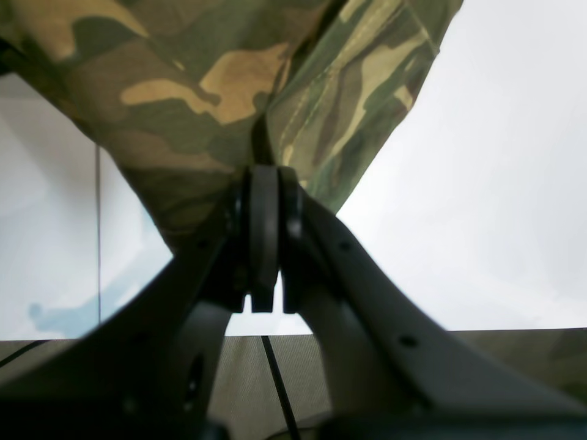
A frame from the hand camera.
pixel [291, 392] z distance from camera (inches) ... 45
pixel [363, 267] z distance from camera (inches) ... 3
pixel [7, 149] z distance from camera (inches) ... 5
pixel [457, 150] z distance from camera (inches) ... 8
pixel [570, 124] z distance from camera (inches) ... 9
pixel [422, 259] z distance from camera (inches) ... 9
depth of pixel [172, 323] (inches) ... 2
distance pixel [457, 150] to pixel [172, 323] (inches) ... 8
